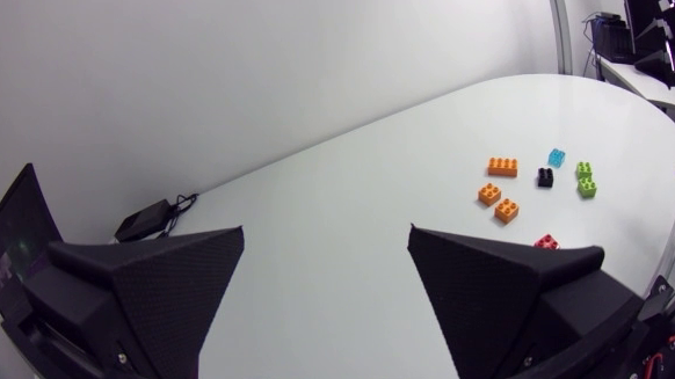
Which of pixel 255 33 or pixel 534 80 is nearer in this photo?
pixel 255 33

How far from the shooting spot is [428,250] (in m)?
0.097

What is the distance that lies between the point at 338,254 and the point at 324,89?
53.8cm

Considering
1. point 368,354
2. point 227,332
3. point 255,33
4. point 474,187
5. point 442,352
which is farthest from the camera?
point 255,33

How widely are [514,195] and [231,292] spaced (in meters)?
0.545

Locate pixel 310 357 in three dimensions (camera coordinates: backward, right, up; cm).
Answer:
(-30.0, -3.3, -22.6)

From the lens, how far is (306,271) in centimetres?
43.3

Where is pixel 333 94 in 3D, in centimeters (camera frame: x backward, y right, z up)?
(-79.3, -1.1, 29.9)

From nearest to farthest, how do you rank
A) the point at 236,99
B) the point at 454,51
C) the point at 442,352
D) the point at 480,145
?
the point at 442,352
the point at 480,145
the point at 236,99
the point at 454,51

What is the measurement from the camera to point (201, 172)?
81.2 cm

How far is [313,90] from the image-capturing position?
2.532 feet

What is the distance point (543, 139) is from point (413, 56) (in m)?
0.512

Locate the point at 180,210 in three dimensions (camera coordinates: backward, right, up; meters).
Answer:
(-0.771, -0.524, -0.080)

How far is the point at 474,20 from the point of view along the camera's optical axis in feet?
2.468

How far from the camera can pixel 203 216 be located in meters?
0.708

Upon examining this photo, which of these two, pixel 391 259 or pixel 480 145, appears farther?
pixel 480 145

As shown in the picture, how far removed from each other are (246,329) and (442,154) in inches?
21.19

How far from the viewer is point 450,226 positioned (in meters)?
0.407

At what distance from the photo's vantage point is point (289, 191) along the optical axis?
66.9cm

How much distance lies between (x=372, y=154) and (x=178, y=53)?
25.49 inches

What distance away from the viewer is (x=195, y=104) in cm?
69.5

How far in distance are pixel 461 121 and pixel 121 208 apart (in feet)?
4.098

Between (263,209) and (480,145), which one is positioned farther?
(263,209)
